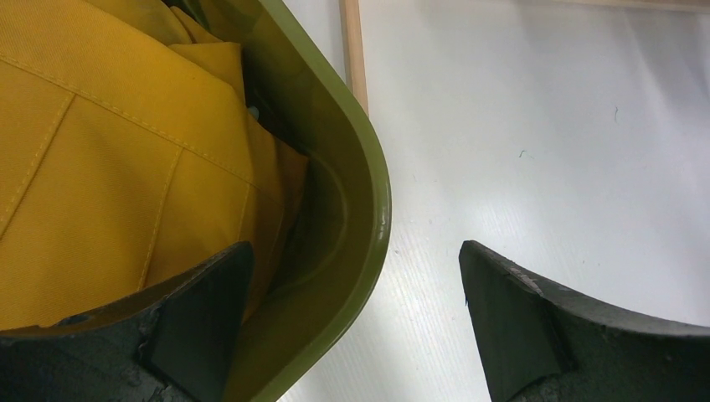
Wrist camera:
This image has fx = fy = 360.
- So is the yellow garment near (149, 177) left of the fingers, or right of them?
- Left.
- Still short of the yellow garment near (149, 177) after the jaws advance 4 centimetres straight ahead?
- No.
